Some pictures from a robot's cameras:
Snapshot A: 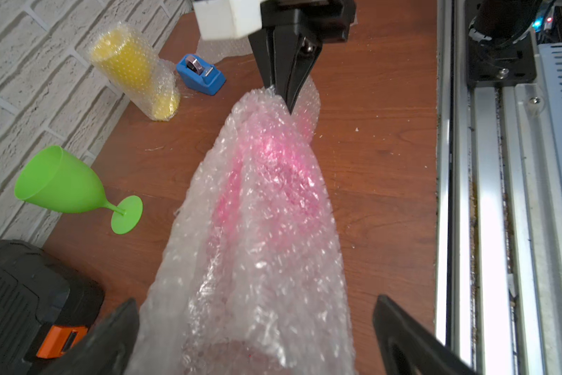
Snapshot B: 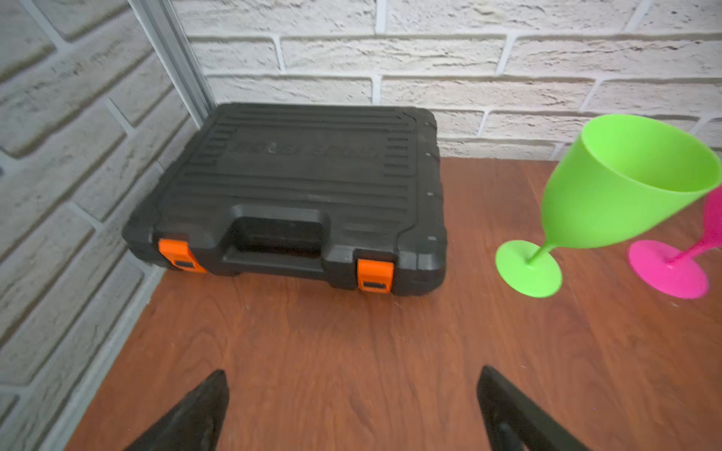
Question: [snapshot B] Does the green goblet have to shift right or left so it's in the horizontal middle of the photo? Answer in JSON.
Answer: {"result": "left"}

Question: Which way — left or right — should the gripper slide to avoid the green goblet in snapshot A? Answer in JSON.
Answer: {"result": "right"}

